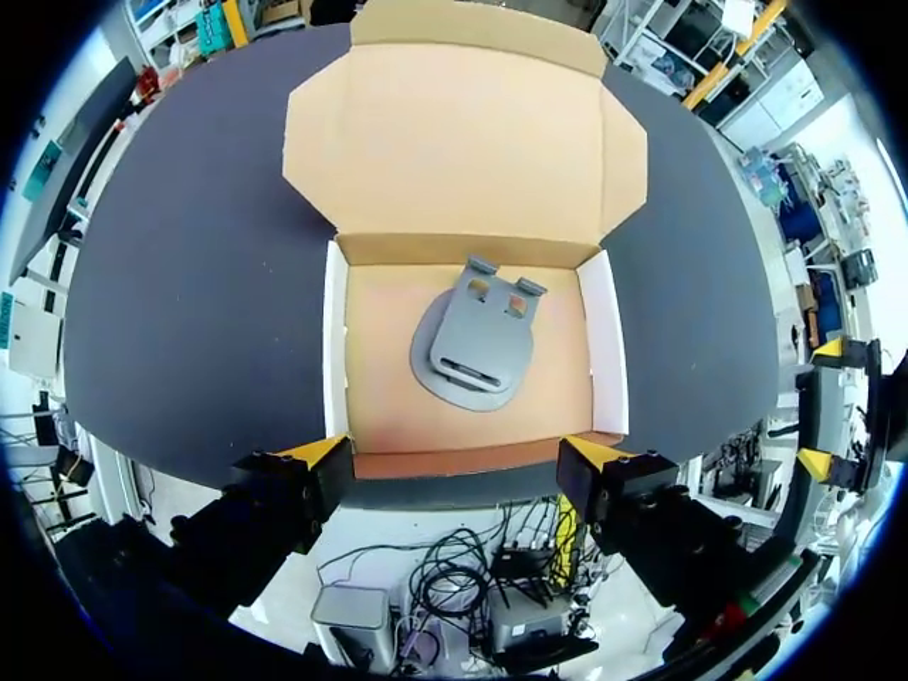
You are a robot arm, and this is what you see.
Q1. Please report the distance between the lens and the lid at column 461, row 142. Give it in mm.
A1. It's 162 mm away.

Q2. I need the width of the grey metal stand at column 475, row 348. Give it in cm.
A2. About 8.0 cm, judging by the image.

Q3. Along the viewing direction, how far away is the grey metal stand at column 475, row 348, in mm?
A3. That's 190 mm.

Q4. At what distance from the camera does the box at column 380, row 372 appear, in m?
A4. The depth is 0.199 m.

